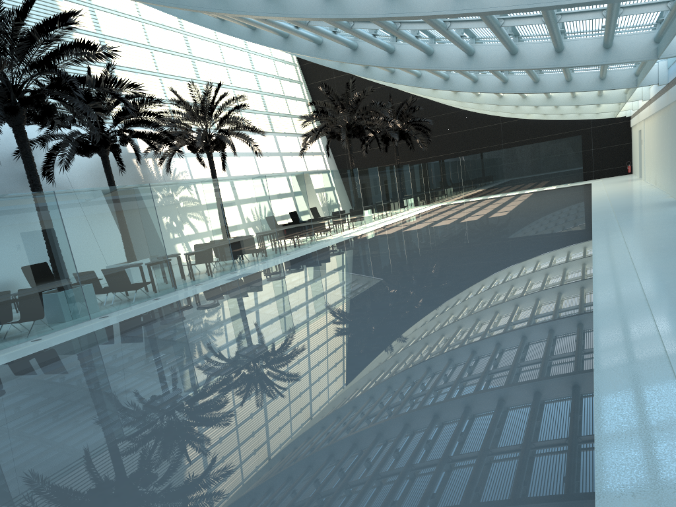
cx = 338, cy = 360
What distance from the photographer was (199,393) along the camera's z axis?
5.99 metres

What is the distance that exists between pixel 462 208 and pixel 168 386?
996 inches

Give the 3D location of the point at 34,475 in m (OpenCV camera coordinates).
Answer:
(-2.41, 0.91, 4.57)

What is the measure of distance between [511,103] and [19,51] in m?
19.3

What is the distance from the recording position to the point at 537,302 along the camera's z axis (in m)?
7.38

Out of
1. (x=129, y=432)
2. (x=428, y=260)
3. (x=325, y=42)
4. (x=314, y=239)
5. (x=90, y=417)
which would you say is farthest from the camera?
(x=314, y=239)

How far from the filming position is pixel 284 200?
1991cm

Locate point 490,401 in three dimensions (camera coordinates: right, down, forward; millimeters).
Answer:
(1196, 318, 4522)

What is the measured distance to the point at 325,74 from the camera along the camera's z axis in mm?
39068

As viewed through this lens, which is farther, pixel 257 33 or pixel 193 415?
pixel 257 33

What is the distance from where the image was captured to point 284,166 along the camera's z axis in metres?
33.9

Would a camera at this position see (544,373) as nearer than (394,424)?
No

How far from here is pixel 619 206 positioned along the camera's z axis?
56.0 ft

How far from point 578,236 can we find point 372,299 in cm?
601

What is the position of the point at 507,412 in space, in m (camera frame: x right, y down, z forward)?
(1.25, 0.39, 4.25)

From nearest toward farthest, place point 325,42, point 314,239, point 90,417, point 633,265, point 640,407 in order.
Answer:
point 640,407
point 90,417
point 633,265
point 325,42
point 314,239

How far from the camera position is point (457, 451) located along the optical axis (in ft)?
12.5

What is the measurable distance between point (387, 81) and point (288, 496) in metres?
19.5

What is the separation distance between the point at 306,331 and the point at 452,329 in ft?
7.01

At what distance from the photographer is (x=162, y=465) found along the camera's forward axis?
4358 mm

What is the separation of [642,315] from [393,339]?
2642mm

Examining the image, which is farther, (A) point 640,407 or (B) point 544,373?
(B) point 544,373

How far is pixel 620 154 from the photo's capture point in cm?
3398
